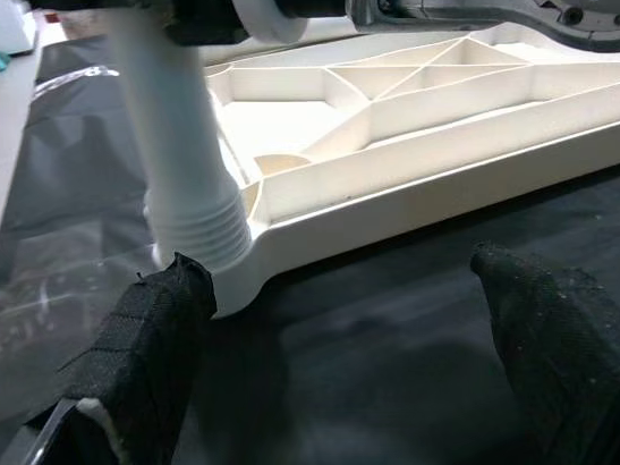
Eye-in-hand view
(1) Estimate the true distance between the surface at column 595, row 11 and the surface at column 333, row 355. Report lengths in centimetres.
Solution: 17.6 centimetres.
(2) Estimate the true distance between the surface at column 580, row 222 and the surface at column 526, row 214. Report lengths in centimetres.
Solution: 3.2 centimetres.
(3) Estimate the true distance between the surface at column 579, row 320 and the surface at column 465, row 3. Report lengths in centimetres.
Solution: 11.5 centimetres.
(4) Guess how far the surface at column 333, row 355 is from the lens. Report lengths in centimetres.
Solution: 23.3 centimetres.
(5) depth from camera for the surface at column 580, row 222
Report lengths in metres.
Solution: 0.289 metres.
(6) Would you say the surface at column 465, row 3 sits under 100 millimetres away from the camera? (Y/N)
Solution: N.
